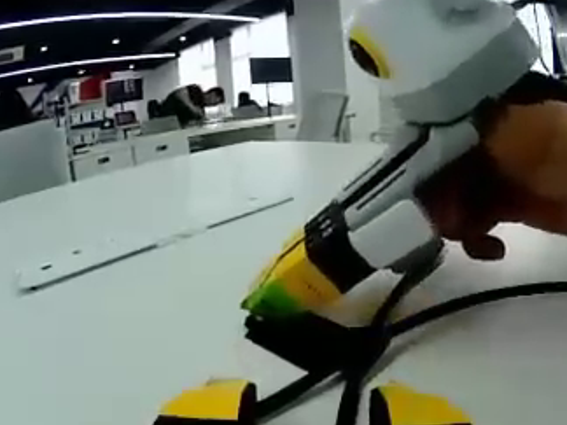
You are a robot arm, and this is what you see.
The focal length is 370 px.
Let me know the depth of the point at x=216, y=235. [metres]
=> roughly 0.322 m
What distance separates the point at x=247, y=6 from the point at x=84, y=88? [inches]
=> roughly 115.9 in
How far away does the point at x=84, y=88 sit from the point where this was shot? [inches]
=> roughly 204.5 in
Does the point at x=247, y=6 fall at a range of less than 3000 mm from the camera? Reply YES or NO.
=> NO
